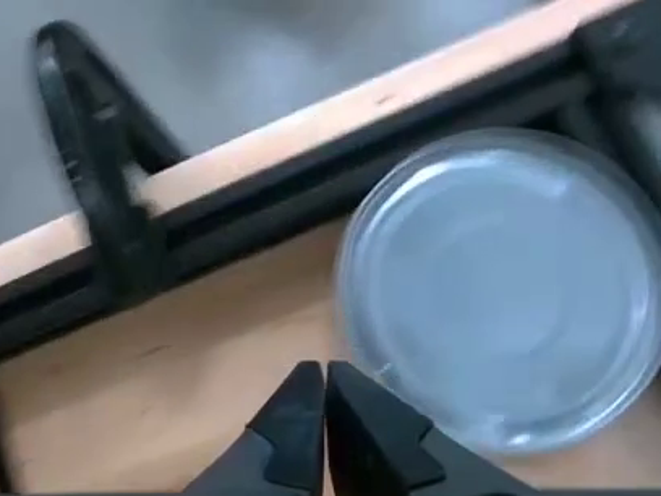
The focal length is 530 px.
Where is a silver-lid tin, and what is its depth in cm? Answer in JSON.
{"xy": [509, 287], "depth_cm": 14.8}
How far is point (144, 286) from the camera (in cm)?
17.6
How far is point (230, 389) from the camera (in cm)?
18.2
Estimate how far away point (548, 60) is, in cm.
16.8
